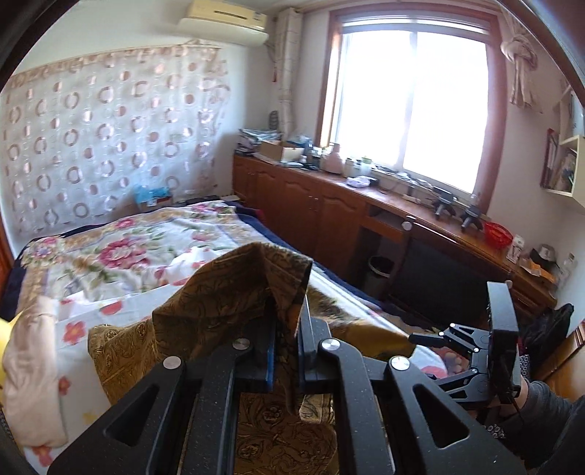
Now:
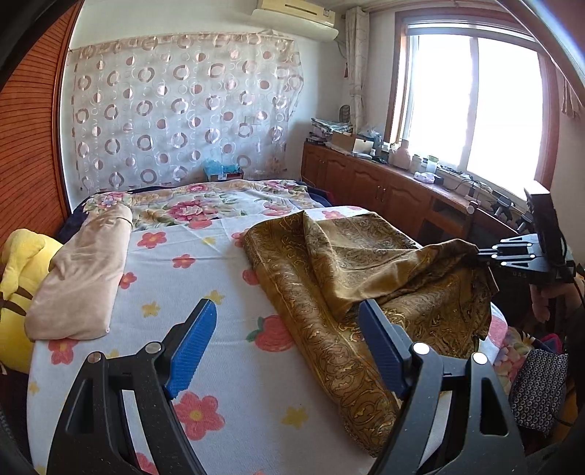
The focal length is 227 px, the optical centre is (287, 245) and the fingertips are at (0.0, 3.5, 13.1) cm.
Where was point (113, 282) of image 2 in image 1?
[53, 392]
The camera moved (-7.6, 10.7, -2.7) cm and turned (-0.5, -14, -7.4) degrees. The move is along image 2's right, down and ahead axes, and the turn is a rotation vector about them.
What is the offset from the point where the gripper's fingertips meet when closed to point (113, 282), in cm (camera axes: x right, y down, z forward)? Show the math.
In image 1: (53, 392)
Lens distortion: too large to triangulate
Estimated depth ≈ 21.4 cm
Right of the camera ≈ -21.3 cm
Down from the camera ≈ 4.5 cm
Offset = (right, down, depth) - fingertips = (-21.3, 4.5, 21.4) - (0.0, 3.5, 13.1) = (-21.3, 1.0, 8.3) cm
Between the fingers? no
